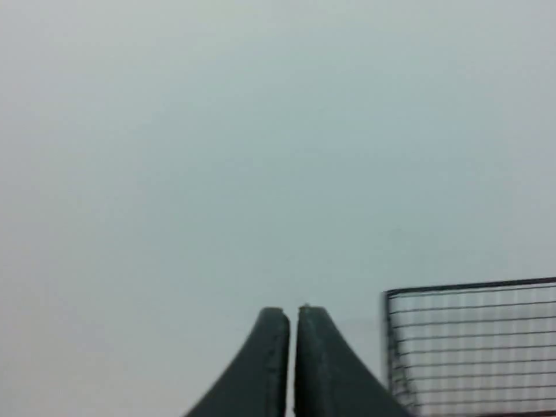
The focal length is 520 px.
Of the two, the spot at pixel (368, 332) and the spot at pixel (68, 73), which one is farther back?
The spot at pixel (368, 332)
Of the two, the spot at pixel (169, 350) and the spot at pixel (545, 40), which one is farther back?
The spot at pixel (169, 350)
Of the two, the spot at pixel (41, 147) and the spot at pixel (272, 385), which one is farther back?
The spot at pixel (41, 147)
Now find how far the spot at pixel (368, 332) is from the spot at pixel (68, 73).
370 mm
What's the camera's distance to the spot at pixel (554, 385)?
576 mm
